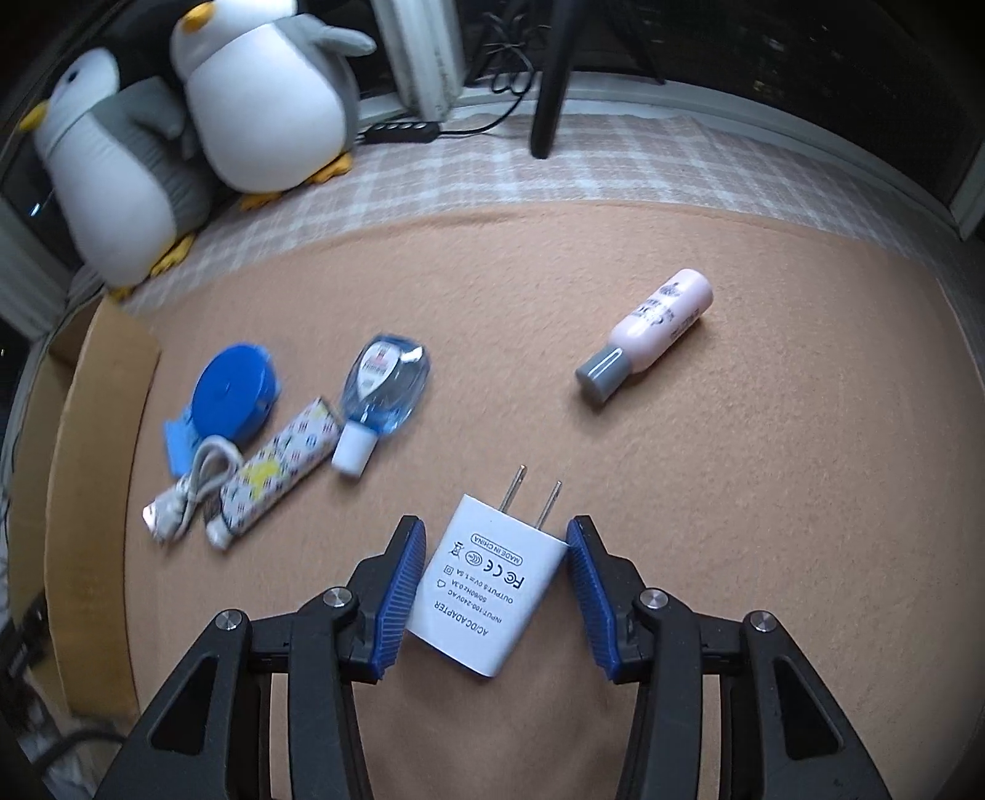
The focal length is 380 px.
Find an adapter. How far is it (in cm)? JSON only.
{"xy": [490, 570], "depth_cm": 10.5}
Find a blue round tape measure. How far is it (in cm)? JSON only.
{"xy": [237, 387], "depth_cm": 14.2}
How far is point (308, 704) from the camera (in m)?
0.046
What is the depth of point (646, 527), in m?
0.124
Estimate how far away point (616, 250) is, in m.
0.167
